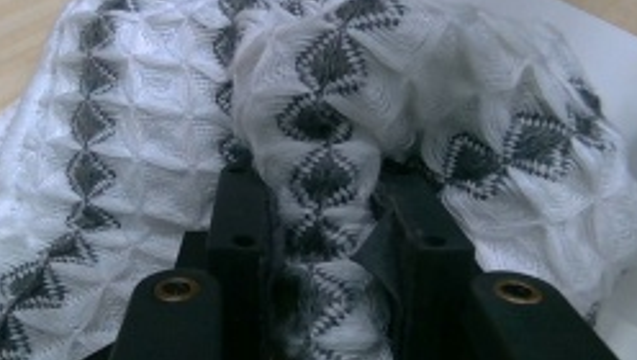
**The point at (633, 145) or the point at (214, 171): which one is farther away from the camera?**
the point at (633, 145)

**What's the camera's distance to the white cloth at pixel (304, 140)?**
90 millimetres

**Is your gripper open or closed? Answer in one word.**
Open

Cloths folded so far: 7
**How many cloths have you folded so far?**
7 cloths

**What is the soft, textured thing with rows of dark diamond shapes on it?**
It is a patterned piece of cloth.

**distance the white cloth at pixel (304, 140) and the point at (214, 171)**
24 millimetres

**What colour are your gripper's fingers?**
Black

